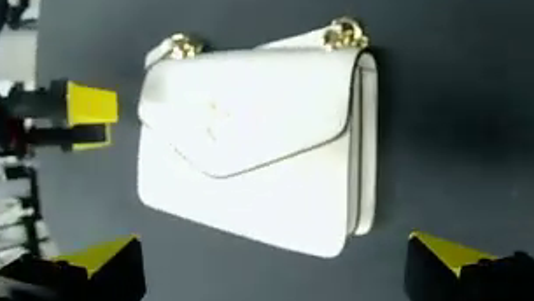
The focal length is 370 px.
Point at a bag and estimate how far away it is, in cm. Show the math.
Pixel: (256, 146)
Edge pixels: (255, 240), (260, 48)
Size in the image = sqrt((260 - 255)^2 + (240 - 48)^2) = 192 px
True size: about 13.8 cm
Depth = focal length * true size / size in the image = 370 * 13.8 / 192 = 26.6 cm
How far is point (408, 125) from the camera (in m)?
0.244
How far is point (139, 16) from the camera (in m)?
0.415
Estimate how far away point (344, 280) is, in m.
0.273
